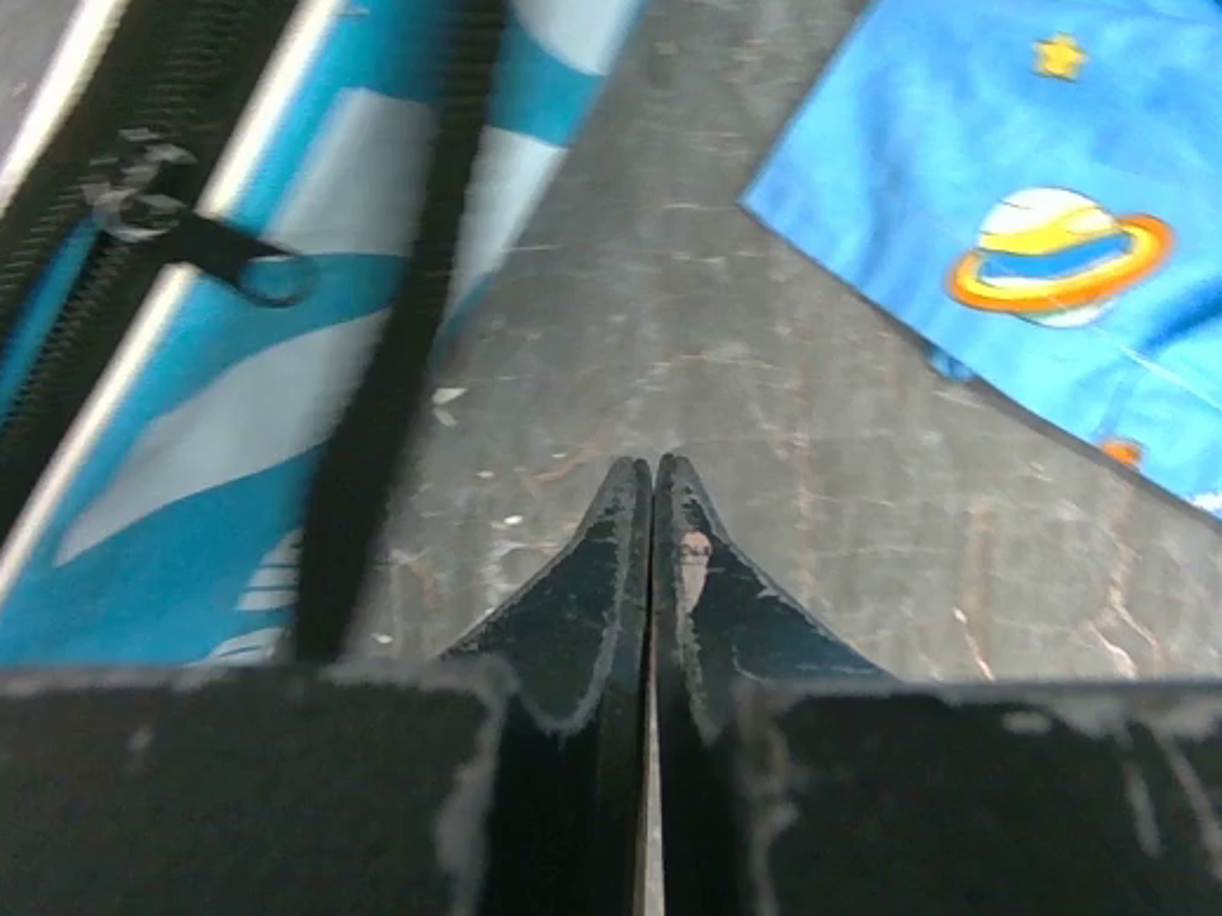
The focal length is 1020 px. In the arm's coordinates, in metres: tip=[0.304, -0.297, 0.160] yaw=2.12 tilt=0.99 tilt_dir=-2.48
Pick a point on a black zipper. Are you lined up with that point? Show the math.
Black zipper: pixel (128, 161)
Going straight down, the gripper lands at: (749, 468)
Gap right in the image ≈ -0.050 m
Gap up in the image ≈ 0.037 m
Image right, in the arm's axes = (cos(yaw), sin(yaw)) = (cos(2.12), sin(2.12)) = (-0.522, 0.853)
Image up, in the arm's axes = (-sin(yaw), cos(yaw)) = (-0.853, -0.522)
Move = gap right * image right + gap up * image up = -0.050 * (-0.522, 0.853) + 0.037 * (-0.853, -0.522) = (-0.005, -0.062) m
New position = tip + move = (0.304, -0.297) + (-0.005, -0.062) = (0.299, -0.359) m
Distance to move = sqrt((-0.005)^2 + (-0.062)^2) = 0.062 m
Lined up (within 0.02 m)? 0.062 >= 0.02, so no
